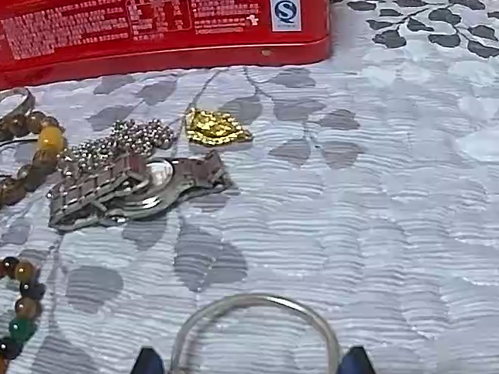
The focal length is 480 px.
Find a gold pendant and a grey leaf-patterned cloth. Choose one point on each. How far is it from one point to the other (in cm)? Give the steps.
Gold pendant: pixel (205, 126), depth: about 20.1 cm
Grey leaf-patterned cloth: pixel (455, 186), depth: about 17.1 cm
Difference in the image plane: about 10.2 cm
Depth difference = 20.1 - 17.1 = 3.0 cm
Distance = sqrt(difference in the image plane^2 + depth difference^2) = sqrt(10.2^2 + 3.0^2) = 10.6 cm
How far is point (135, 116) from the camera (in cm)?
22.1
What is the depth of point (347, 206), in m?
0.168
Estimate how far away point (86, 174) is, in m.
0.193
